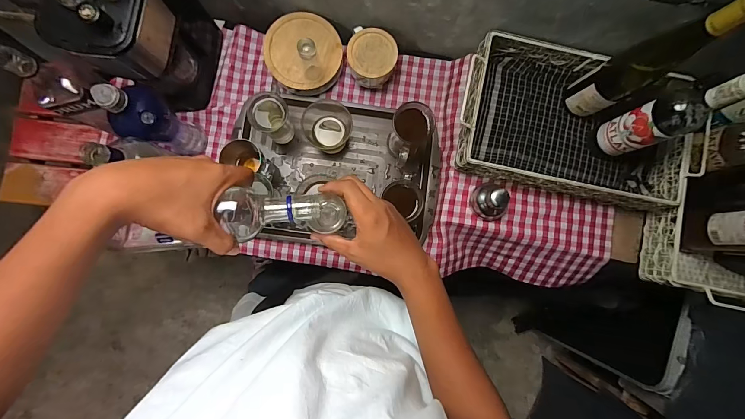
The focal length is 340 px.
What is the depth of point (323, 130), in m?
0.641
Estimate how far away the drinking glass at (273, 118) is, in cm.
66.3
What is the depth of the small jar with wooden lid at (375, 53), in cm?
69.5
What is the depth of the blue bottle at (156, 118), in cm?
58.9
